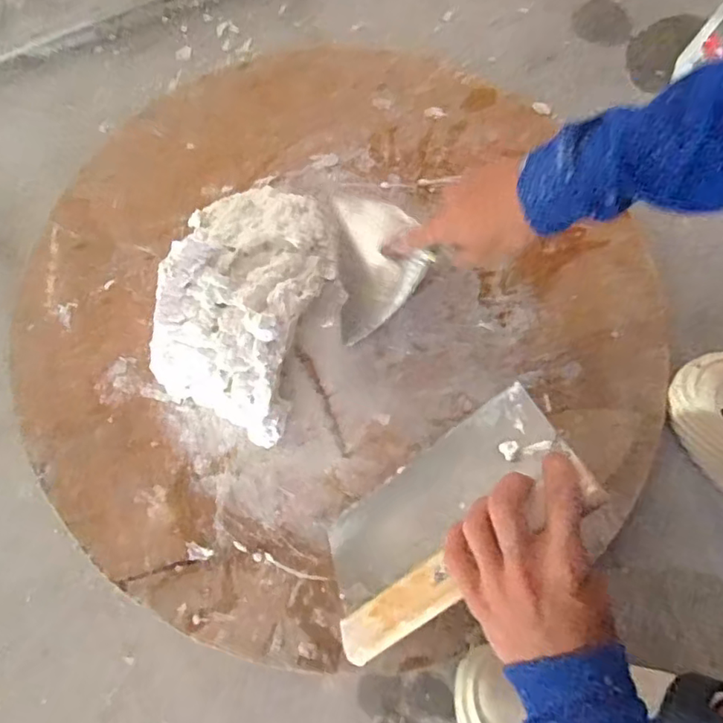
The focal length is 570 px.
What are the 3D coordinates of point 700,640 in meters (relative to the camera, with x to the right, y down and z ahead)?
(0.281, 0.232, 0.504)

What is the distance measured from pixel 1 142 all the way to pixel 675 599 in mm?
785

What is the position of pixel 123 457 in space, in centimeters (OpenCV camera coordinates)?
(-21.0, 8.5, 48.8)

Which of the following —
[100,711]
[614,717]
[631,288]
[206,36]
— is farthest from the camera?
[206,36]

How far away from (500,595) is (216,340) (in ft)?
0.92

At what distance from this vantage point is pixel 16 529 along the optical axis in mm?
493

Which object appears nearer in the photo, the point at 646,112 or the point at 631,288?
the point at 646,112

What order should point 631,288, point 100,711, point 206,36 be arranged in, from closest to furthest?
point 100,711 < point 631,288 < point 206,36

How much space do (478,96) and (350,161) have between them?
0.495ft

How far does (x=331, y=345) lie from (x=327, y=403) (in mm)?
54

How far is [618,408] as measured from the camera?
52.4cm

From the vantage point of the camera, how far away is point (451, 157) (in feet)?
1.92

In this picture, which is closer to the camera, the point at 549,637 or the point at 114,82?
the point at 549,637

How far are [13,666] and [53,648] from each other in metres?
0.04

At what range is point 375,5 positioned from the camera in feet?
2.13

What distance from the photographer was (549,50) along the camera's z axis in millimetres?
652

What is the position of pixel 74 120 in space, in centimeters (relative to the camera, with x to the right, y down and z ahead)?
(-31.2, -26.2, 59.3)

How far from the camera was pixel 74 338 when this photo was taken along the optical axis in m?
0.51

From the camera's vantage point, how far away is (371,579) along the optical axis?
417 millimetres

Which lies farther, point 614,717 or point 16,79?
point 16,79

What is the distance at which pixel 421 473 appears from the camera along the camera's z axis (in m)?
0.44

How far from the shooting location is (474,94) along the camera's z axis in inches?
23.51

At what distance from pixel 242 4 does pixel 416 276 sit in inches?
15.78
